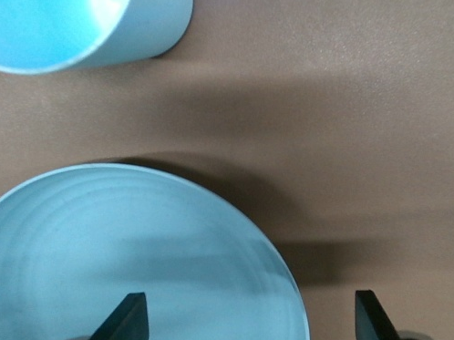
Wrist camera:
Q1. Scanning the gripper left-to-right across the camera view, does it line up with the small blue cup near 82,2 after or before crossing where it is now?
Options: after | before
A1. before

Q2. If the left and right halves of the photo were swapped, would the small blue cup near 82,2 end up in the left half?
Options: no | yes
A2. no

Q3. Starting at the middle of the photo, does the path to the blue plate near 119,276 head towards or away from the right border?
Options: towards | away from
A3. away from

